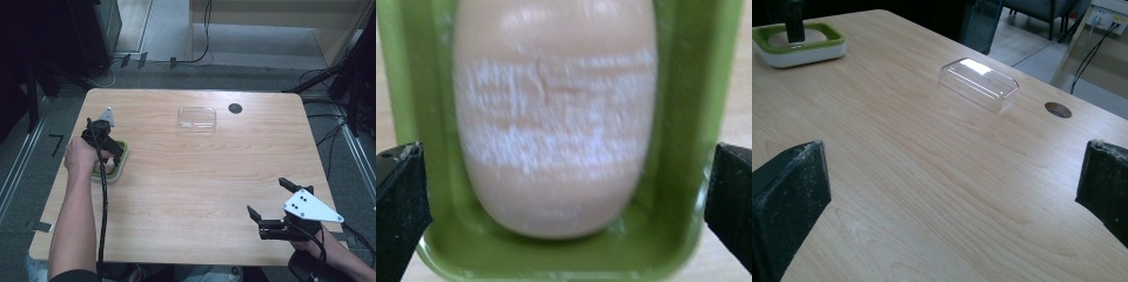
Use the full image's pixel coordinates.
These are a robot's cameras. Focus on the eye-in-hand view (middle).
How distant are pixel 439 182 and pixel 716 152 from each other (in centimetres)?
8.4

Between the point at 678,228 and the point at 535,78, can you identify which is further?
the point at 678,228

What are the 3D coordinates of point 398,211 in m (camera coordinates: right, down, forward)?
(-0.038, 0.016, 0.077)

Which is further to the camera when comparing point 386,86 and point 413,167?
point 386,86

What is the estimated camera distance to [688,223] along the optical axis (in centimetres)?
9.9

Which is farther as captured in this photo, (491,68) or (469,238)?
(469,238)

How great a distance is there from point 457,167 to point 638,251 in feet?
0.227

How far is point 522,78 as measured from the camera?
0.076m

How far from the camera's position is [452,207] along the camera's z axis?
12.6 centimetres

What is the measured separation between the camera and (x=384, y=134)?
135 millimetres

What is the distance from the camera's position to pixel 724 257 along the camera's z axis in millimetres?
162

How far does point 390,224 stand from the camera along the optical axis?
0.073 metres

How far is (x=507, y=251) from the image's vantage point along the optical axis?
0.392ft

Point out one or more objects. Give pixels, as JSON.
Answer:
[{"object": "soap", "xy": [556, 91]}]

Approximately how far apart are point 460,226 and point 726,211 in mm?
85

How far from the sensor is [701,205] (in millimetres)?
97

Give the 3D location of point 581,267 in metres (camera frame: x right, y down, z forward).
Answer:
(0.005, 0.040, 0.112)
